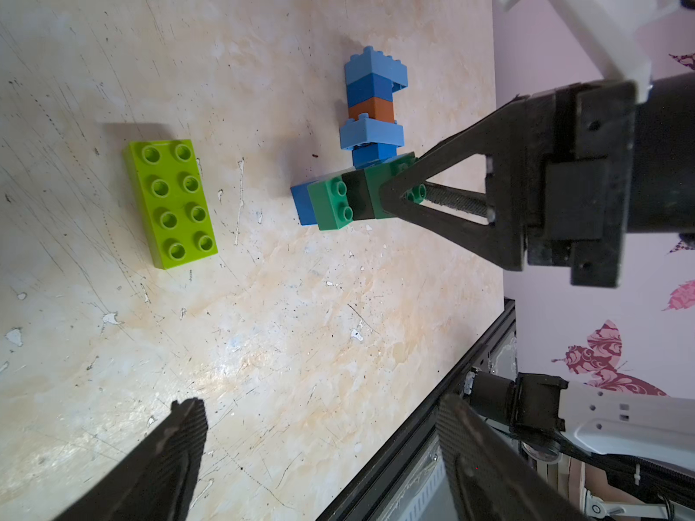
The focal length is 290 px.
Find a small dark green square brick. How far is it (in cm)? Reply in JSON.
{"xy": [328, 192], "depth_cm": 18.9}
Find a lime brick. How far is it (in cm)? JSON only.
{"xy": [163, 170], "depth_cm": 15.4}
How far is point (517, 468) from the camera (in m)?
0.065
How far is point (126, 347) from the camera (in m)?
0.160
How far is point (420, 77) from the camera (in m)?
0.387
